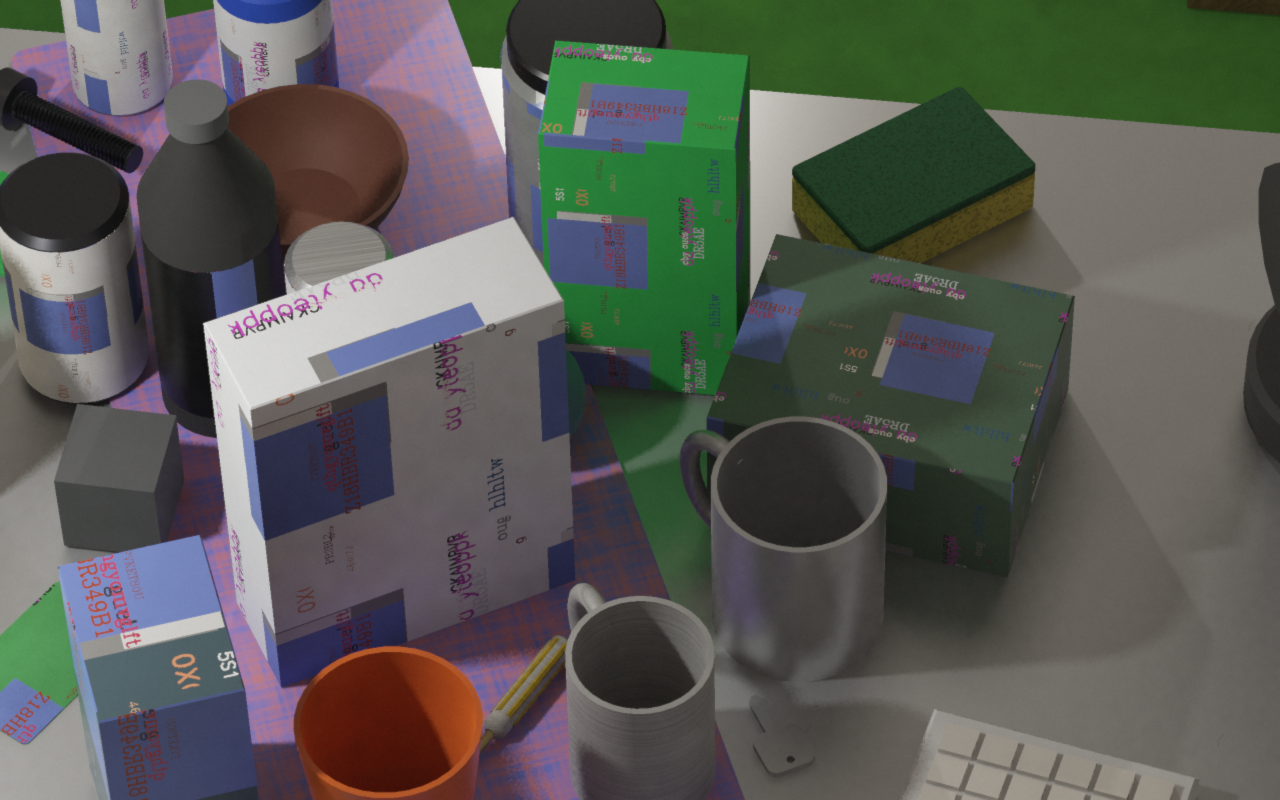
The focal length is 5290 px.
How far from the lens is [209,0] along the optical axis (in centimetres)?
414.3

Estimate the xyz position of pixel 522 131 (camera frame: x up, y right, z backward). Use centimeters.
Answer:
(13.4, -5.9, -263.8)

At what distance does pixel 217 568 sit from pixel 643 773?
0.266 m

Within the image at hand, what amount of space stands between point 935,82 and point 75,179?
1.570 meters

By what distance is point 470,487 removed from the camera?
8.171 feet

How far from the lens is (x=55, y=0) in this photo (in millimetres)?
4146

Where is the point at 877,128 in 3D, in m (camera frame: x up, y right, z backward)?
(0.140, 0.123, -2.730)

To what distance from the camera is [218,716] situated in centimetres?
234.7

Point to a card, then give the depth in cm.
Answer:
(36,668), 255.1 cm

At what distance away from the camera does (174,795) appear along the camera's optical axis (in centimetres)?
238.2

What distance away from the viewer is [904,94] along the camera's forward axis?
4.064 meters

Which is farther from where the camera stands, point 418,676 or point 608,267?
point 608,267

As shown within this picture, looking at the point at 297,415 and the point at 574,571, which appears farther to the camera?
the point at 574,571

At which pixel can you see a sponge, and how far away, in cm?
(916,182), 270.5 cm

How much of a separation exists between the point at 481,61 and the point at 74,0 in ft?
4.535

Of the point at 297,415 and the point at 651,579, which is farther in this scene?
the point at 651,579

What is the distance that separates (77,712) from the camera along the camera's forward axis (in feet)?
8.314

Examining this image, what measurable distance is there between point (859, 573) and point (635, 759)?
0.145m

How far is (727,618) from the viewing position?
2530 mm
